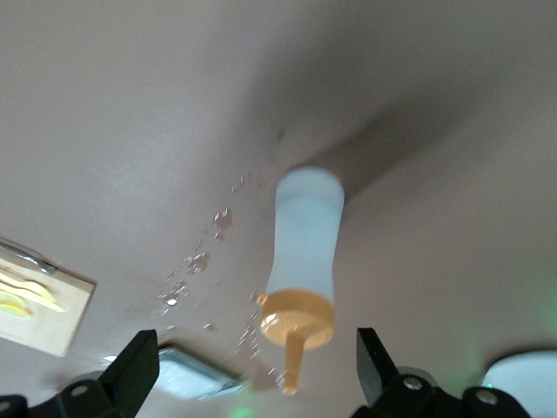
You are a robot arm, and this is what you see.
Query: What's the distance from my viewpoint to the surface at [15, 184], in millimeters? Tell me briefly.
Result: About 404 mm.
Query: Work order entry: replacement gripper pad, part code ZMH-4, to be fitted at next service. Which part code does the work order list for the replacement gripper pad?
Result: ZMH-4
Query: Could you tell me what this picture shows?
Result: A squeeze bottle lies on a grey surface beside some splashes of liquid, with a board holding yellow items at the left and dark gripper fingers at the bottom.
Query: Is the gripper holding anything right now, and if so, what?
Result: No, it isn't holding anything
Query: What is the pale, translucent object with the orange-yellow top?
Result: A squeeze bottle
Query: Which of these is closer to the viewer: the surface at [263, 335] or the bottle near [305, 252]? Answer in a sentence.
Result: That would be the bottle near [305, 252].
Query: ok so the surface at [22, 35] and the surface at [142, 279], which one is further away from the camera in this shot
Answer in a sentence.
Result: That's the surface at [142, 279].
